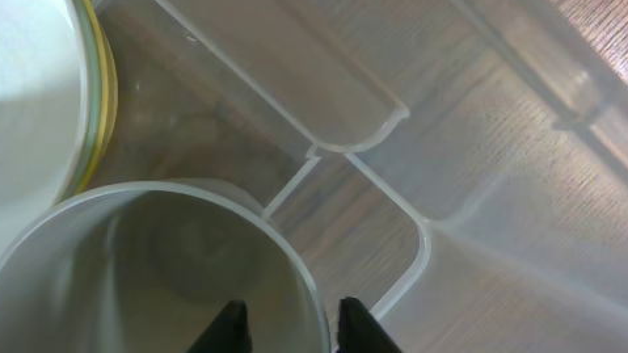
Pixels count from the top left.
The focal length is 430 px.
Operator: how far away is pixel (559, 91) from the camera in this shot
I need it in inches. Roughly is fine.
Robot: 8 inches
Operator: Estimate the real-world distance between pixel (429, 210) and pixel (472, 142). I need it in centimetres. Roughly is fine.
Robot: 4 centimetres
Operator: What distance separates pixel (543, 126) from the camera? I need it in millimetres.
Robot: 195 millimetres
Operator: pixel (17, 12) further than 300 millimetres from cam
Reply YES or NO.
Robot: NO
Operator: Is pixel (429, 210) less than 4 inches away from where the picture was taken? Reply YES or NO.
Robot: NO
